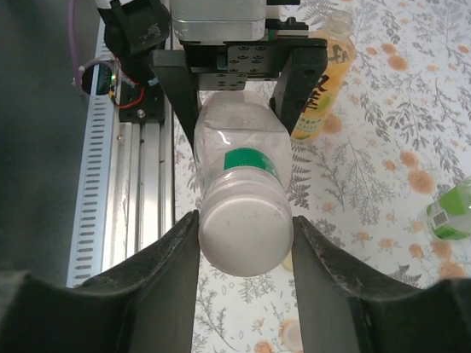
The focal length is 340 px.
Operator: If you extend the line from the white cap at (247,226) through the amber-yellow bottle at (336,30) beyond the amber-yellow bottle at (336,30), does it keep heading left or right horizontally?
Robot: Right.
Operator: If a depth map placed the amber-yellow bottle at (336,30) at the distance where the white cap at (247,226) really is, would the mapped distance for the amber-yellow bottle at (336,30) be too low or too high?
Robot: Too low.
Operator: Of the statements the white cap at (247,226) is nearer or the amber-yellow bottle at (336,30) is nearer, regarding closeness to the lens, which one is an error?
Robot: The amber-yellow bottle is nearer.
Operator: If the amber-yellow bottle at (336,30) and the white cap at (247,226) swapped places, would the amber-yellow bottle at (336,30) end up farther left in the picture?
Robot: Yes.
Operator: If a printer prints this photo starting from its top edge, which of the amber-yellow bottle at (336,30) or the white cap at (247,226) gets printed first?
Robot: The amber-yellow bottle.
